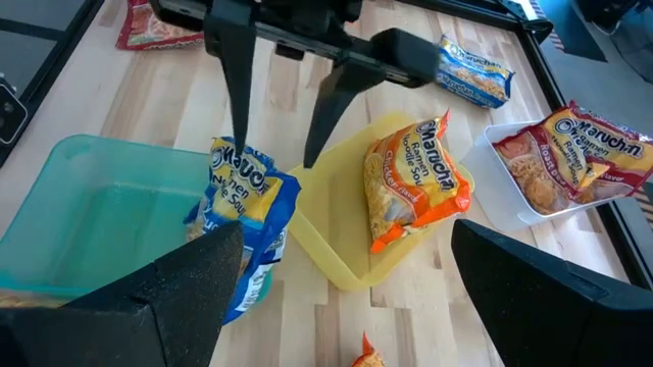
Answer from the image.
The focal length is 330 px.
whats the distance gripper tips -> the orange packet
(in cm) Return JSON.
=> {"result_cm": 23.3}
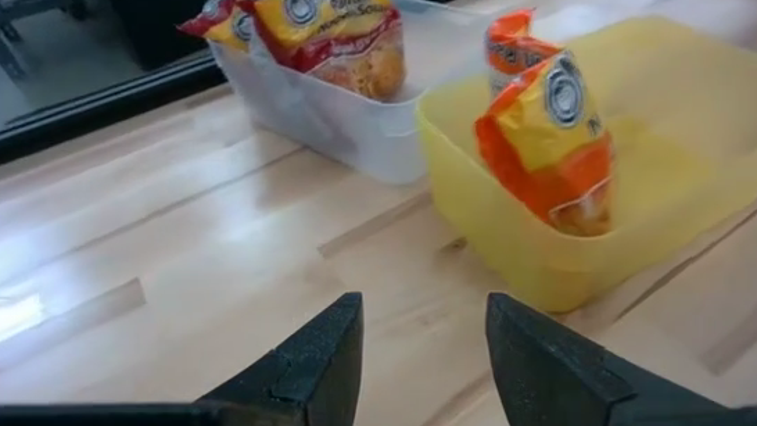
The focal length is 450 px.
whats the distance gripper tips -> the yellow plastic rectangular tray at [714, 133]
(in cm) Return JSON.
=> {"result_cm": 27.1}
